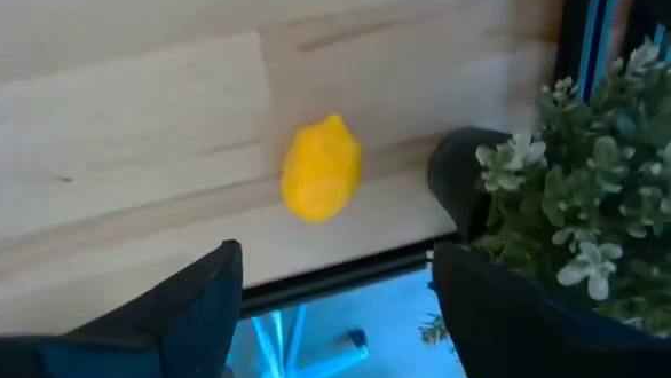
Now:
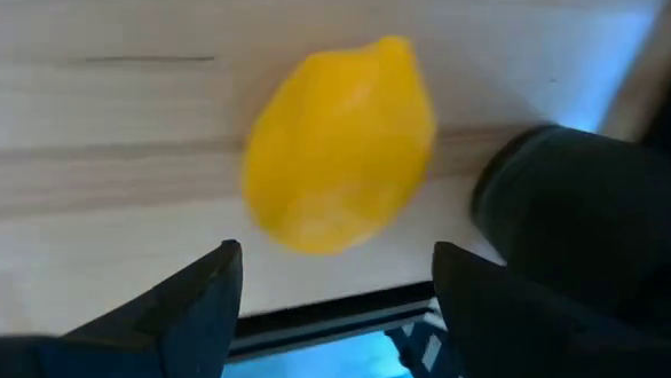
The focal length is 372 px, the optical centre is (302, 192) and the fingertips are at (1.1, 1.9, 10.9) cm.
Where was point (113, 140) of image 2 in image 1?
[222, 182]
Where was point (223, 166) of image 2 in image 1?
[272, 187]
